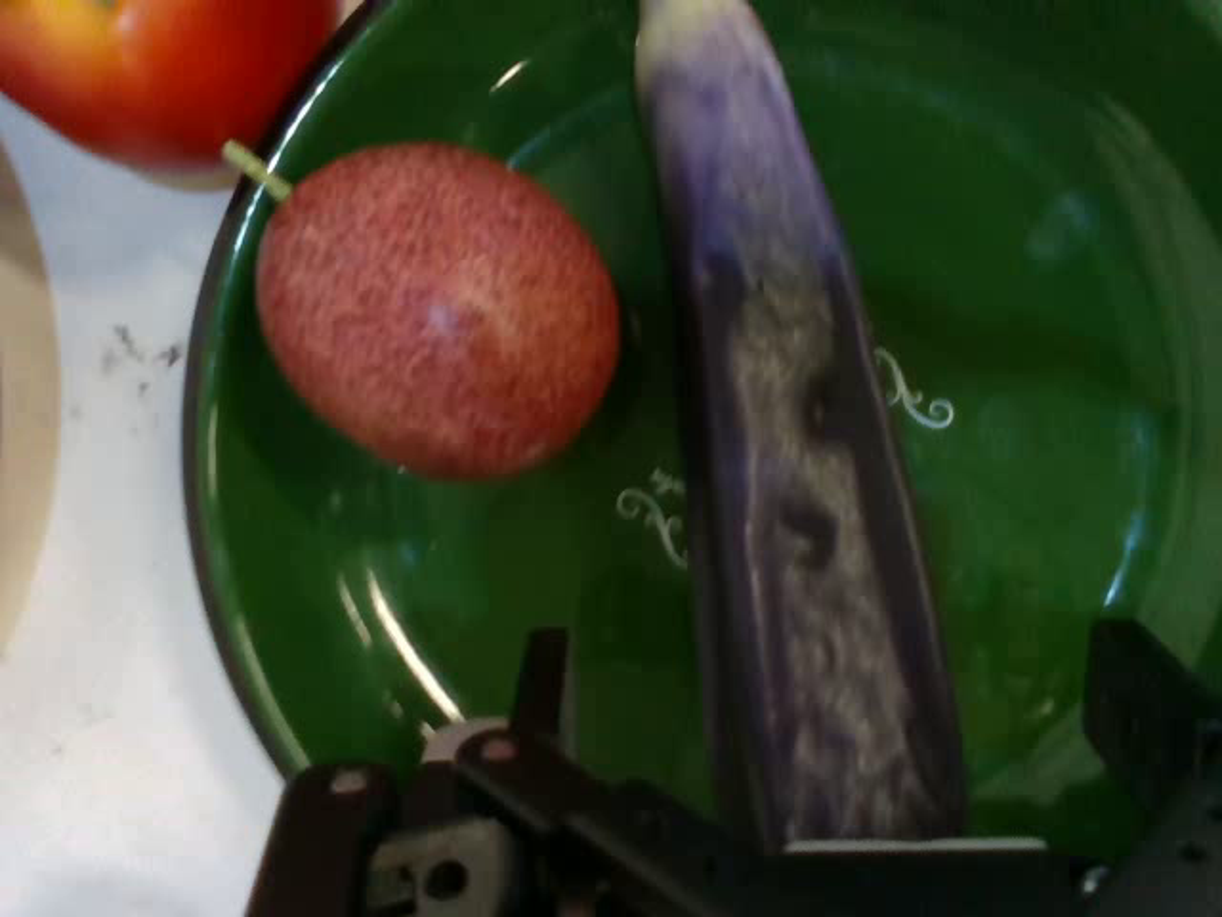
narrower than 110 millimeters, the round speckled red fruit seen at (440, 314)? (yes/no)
Yes.
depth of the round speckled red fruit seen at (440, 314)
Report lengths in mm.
194 millimeters.
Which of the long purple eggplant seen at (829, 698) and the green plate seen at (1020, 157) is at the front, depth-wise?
The long purple eggplant.
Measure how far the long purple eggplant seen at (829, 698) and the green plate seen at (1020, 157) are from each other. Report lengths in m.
0.12 meters.
